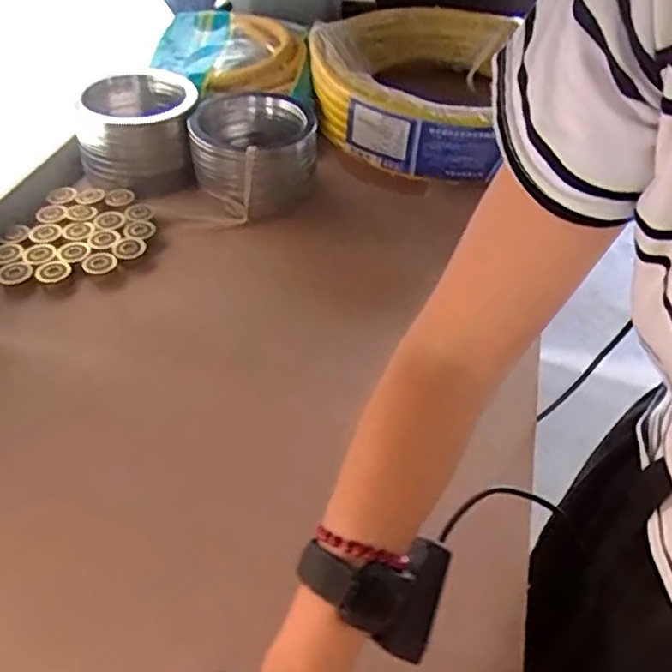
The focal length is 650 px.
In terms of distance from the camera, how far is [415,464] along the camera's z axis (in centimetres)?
36.5

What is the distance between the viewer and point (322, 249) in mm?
789

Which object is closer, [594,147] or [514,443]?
[594,147]

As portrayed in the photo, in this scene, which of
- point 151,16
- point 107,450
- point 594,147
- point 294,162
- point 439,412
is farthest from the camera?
point 151,16

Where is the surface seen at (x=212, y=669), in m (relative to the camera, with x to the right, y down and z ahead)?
(-0.122, 0.328, 0.643)

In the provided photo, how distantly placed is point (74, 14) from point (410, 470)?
2.072 feet

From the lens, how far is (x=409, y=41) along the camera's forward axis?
1004mm

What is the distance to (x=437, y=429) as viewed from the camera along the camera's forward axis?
36.1 centimetres

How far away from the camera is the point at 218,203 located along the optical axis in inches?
30.41

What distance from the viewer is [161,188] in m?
0.78

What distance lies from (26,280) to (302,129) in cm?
34.1

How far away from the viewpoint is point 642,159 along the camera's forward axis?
0.25m

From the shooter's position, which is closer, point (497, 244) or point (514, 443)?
point (497, 244)

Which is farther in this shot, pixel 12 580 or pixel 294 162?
pixel 294 162

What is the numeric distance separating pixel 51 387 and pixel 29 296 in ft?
0.36

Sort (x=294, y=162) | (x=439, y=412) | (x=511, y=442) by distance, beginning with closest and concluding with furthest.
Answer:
(x=439, y=412), (x=511, y=442), (x=294, y=162)

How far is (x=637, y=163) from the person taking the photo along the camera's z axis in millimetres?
253

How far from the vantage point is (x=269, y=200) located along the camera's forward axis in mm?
753

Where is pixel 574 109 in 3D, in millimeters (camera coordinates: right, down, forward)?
(93, -89, 255)

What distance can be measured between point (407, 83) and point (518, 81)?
775 mm

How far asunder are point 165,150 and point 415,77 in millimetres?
455

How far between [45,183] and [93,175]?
0.06 m

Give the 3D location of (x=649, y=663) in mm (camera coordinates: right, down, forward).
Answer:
(202, 211, 420)
